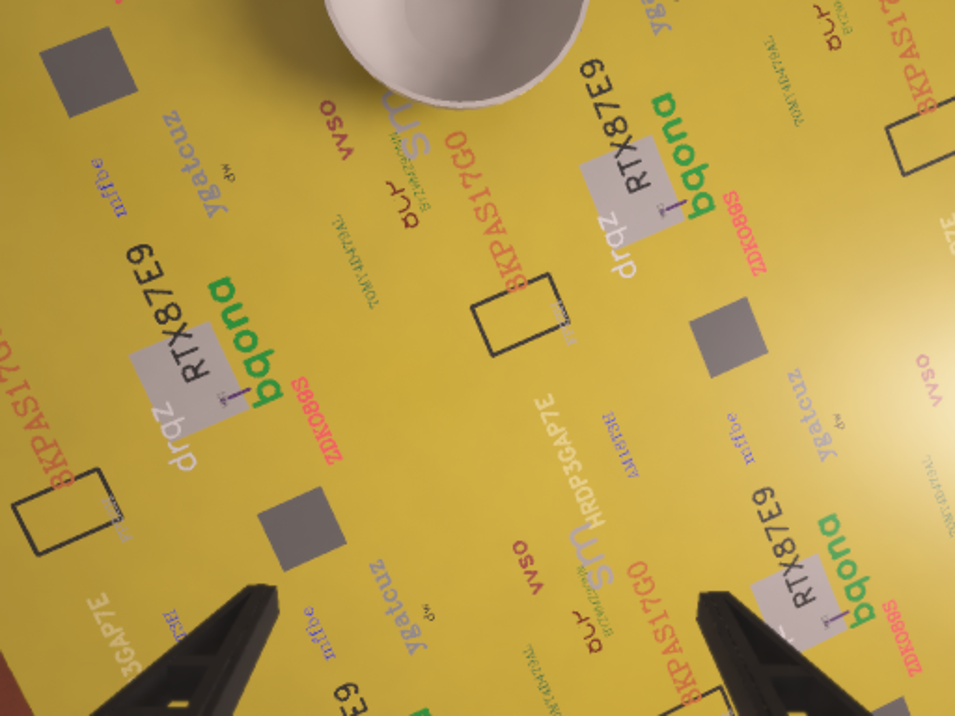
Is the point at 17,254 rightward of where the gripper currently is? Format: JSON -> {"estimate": false}
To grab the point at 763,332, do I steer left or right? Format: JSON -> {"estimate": "right"}
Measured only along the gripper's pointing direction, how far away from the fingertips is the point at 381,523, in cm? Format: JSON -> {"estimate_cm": 25.4}
